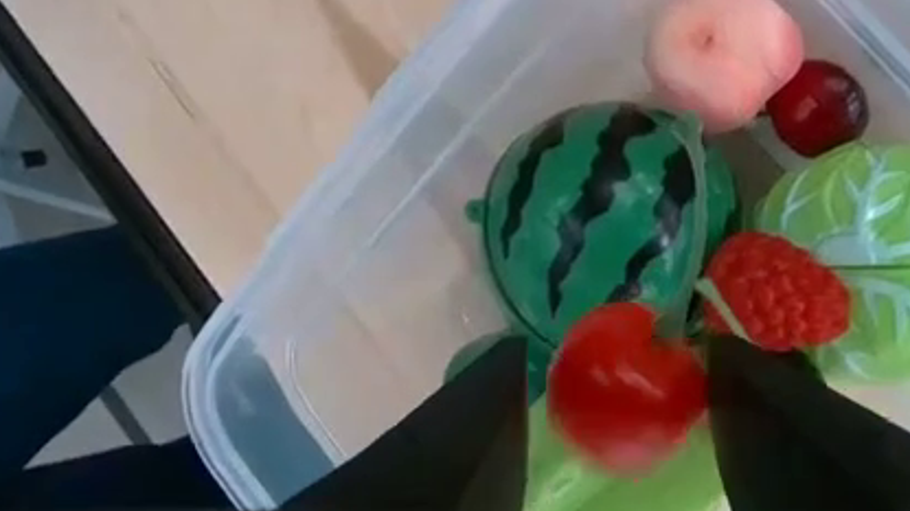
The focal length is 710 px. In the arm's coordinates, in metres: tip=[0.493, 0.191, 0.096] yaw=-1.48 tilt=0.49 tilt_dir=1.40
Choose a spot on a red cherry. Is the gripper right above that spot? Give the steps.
Red cherry: pixel (816, 110)
Going straight down, the gripper lands at: (628, 363)
Error right in the picture ≈ 0.014 m
Error up in the picture ≈ 0.035 m
Picture right, in the arm's axes = (cos(yaw), sin(yaw)) = (cos(-1.48), sin(-1.48)) = (0.091, -0.996)
Picture up, in the arm's axes = (-sin(yaw), cos(yaw)) = (0.996, 0.091)
Move = error right × picture right + error up × picture up = 0.014 × (0.091, -0.996) + 0.035 × (0.996, 0.091) = (0.036, -0.011) m
New position = tip + move = (0.493, 0.191) + (0.036, -0.011) = (0.529, 0.180) m
Length of the move = √(0.036² + (-0.011)²) = 0.038 m
Lined up (within 0.02 m)? 0.038 ≥ 0.02, so no
